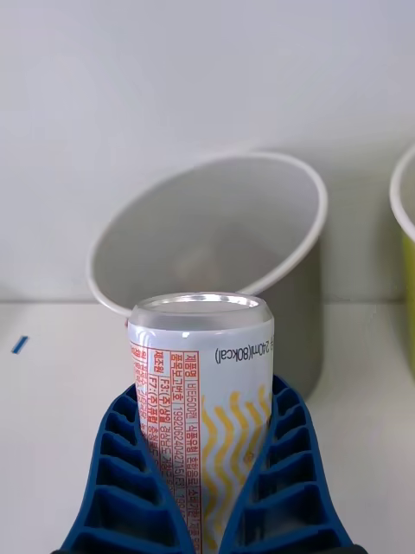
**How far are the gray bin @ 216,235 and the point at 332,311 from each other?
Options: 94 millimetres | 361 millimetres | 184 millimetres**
184 millimetres

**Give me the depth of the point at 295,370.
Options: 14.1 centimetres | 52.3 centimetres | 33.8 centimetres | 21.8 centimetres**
33.8 centimetres

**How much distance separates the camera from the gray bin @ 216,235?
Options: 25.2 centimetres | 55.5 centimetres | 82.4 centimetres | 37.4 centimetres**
37.4 centimetres

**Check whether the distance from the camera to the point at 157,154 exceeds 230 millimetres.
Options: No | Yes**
Yes

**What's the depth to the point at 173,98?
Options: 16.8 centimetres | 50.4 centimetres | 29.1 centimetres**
29.1 centimetres

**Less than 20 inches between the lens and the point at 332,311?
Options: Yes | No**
Yes

